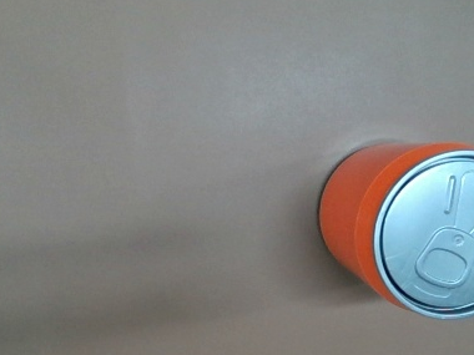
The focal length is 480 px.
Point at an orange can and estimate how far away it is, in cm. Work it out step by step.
Location: (434, 223)
Edge pixels: (430, 143), (430, 315)
Size in the image = 315 - 143 = 172 px
Physical size ≈ 17.1 cm
Depth = focal length * physical size / size in the image = 480 * 17.1 / 172 = 47.7 cm
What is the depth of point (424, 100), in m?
0.629
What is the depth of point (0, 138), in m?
0.626
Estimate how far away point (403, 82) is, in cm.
62.4
